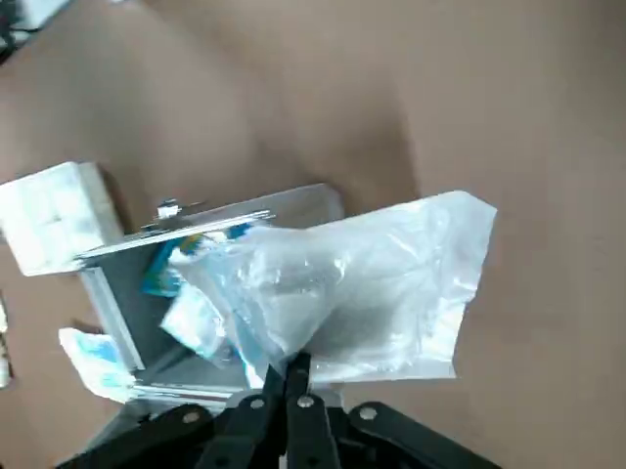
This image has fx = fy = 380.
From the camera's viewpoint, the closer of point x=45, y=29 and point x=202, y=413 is point x=202, y=413.
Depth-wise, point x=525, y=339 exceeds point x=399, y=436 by 24.1 centimeters.
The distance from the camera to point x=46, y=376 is 78.5 centimeters.
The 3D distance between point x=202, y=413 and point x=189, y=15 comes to 39.1 centimeters.
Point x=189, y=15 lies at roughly 37.3 centimeters from the camera.
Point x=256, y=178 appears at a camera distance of 39.9 centimeters.
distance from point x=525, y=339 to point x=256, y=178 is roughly 29.9 centimeters
